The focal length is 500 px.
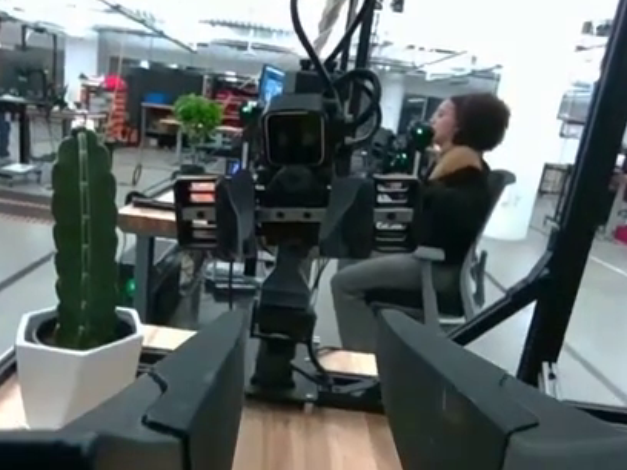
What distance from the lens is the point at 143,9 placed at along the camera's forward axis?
5.01 m

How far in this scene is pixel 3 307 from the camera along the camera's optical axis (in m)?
2.69

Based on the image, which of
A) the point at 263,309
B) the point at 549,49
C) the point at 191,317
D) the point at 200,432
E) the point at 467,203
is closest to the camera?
the point at 200,432

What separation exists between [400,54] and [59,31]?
357.2cm

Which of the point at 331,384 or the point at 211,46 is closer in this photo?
the point at 331,384

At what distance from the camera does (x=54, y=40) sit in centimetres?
501.9

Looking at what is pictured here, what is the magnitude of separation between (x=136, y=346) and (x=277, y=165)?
0.29 m

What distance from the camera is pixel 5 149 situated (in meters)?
5.23

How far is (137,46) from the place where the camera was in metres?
5.17

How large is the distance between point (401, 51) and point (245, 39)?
1.59m

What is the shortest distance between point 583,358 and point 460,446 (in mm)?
3496

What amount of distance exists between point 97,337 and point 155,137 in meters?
5.16

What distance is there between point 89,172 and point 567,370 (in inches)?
119.72

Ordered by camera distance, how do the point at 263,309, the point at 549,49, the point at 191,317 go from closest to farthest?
the point at 263,309
the point at 191,317
the point at 549,49

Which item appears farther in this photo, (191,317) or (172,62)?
(172,62)

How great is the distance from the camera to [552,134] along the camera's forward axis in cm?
496.3

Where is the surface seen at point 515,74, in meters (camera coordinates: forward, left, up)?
(4.923, -1.910, 1.526)

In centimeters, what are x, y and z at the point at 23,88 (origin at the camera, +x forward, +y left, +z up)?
(505.5, 307.4, 155.9)

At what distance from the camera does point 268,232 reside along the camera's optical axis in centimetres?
40.4

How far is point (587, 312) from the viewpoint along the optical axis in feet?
12.80

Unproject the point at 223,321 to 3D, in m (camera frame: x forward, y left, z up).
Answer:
(0.094, 0.017, -0.017)

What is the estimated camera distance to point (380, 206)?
0.40 meters

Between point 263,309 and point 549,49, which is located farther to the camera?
point 549,49
